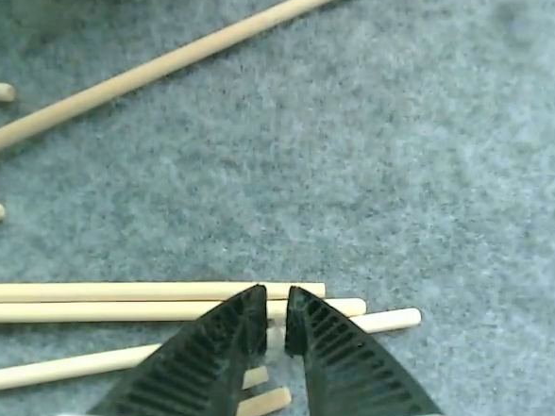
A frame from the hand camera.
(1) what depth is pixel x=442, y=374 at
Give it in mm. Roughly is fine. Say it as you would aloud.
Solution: one hundred thirty-five millimetres
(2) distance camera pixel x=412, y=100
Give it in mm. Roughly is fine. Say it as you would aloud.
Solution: one hundred fifty-one millimetres
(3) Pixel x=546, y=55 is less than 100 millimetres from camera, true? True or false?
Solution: false
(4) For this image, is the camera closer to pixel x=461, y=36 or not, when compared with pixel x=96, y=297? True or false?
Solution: false
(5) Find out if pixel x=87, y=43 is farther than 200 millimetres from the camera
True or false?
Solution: false
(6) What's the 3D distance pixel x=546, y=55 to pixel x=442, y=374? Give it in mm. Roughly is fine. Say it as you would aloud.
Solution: one hundred twenty-two millimetres
